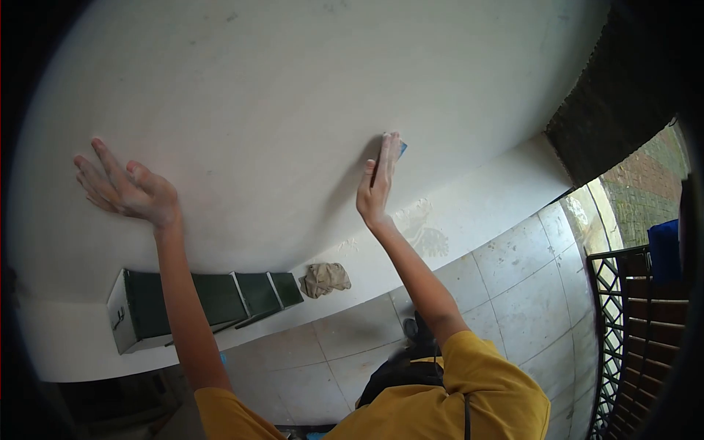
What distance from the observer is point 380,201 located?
1.319 feet

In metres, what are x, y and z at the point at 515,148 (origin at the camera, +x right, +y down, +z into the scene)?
(0.701, -0.356, 0.741)

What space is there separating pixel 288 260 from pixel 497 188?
884 mm

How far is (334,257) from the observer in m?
0.928

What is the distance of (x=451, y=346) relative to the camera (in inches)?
11.48

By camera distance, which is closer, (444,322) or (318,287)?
(444,322)

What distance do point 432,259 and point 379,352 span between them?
856 mm

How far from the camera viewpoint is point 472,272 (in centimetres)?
125.8

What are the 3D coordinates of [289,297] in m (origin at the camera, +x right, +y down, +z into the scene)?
(-0.279, 0.296, 0.952)

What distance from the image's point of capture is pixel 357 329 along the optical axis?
139.5 cm

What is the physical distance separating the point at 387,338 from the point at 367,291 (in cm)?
65.4

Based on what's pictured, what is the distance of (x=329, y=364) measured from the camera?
4.668ft

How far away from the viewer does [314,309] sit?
91.5 centimetres

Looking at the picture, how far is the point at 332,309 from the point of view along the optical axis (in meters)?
0.907

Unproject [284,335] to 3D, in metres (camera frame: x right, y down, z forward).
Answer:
(-0.528, 0.805, 1.567)

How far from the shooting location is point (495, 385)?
0.557 feet

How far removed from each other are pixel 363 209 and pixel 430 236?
1.705 feet

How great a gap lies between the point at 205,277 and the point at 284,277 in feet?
1.290

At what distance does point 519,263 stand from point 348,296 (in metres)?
1.160
